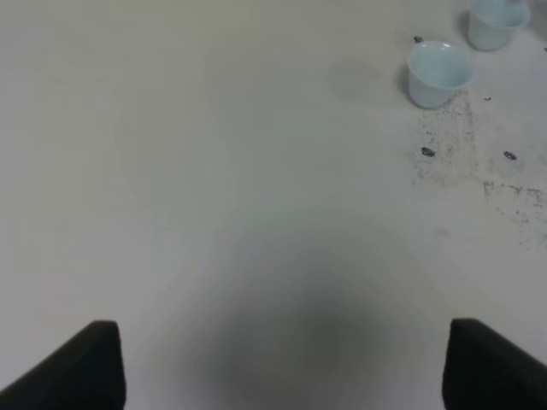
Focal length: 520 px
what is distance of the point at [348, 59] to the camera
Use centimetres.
50.0 centimetres from the camera.
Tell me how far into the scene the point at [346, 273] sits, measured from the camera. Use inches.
Somewhere near 14.8 inches.
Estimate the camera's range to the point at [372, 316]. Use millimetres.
Approximately 359 millimetres.
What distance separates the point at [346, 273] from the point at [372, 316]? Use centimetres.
About 3.5 centimetres.
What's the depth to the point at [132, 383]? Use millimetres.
The camera is 324 millimetres from the point at [132, 383].
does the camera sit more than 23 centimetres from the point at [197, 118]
Yes.
